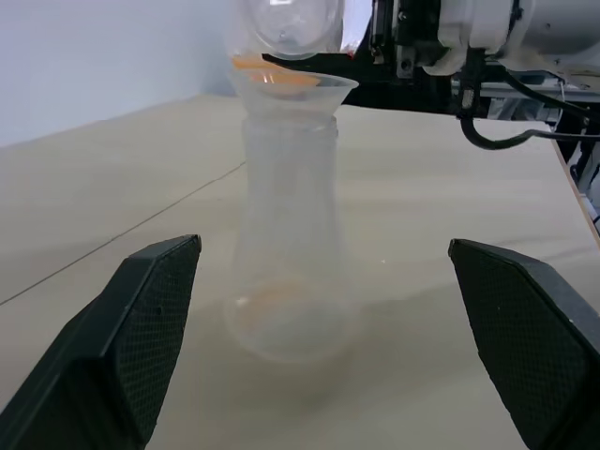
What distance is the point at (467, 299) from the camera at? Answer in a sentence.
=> From where the picture was taken, the point at (467, 299) is about 0.093 m away.
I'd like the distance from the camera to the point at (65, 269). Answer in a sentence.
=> The estimated depth of the point at (65, 269) from the camera is 0.291 m.
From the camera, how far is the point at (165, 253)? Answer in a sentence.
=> The photo places the point at (165, 253) at a depth of 0.080 m.
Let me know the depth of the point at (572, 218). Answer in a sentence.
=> The point at (572, 218) is at a depth of 0.376 m.
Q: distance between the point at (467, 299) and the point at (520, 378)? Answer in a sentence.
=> The point at (467, 299) and the point at (520, 378) are 0.025 m apart.
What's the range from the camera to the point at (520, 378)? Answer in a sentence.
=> The camera is separated from the point at (520, 378) by 0.071 m.
